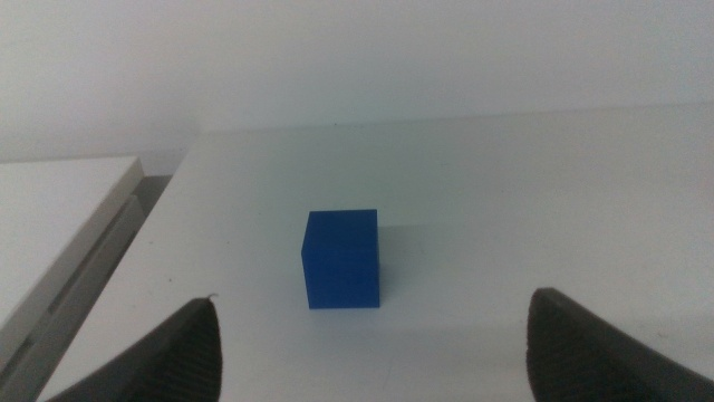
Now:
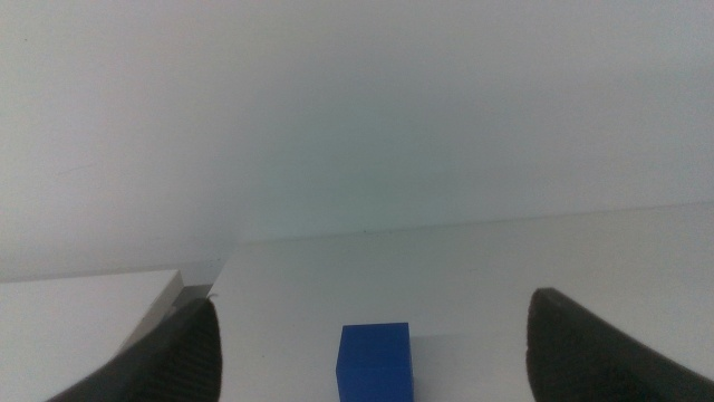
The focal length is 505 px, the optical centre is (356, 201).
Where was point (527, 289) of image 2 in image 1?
[498, 181]
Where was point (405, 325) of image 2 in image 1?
[373, 212]
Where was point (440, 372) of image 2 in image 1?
[407, 259]
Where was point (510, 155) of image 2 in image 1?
[491, 43]
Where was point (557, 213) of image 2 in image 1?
[533, 108]
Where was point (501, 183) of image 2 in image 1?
[479, 74]
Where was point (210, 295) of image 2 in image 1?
[171, 183]
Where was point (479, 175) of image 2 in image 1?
[457, 64]
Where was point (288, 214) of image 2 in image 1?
[253, 102]
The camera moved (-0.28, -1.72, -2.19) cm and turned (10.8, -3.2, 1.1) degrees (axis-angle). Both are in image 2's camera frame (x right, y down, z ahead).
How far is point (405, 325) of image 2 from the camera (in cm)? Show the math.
Match in image 1: (373, 212)
Lens distortion: small
With the camera's turn undone = (373, 212) rotated by (-10.8, 3.2, -1.1) degrees = (403, 308)
Shift in y = 308 - 325 = -17 px
Pixels from centre = 308 - 201 = 107 px
Depth = (focal length * move down - pixels from centre * move ahead) / shift = (505 * (-1.72) - 107 * (-2.19)) / (-17) = (-868.6 - (-234.33)) / (-17) = -634.27 / (-17) = 37.3 cm
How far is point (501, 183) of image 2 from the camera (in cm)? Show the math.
Match in image 1: (479, 74)
Lens distortion: small
With the camera's turn undone = (479, 74) rotated by (-10.8, 3.2, -1.1) degrees = (504, 168)
Shift in y = 168 - 183 = -15 px
Pixels from centre = 168 - 201 = -33 px
Depth = (focal length * move down - pixels from centre * move ahead) / shift = (505 * (-1.72) - (-33) * (-2.19)) / (-15) = (-868.6 - 72.27) / (-15) = -940.87 / (-15) = 62.7 cm
